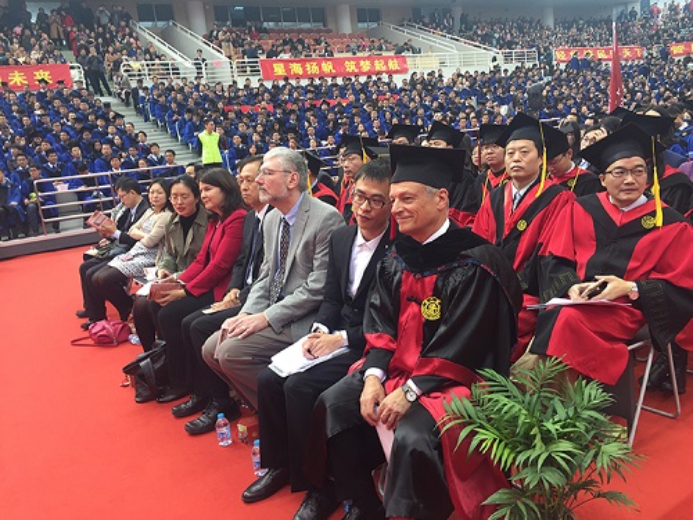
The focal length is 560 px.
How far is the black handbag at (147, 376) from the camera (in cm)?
364.8
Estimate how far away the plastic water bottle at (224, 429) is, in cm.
307.0
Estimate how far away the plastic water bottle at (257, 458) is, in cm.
281.2
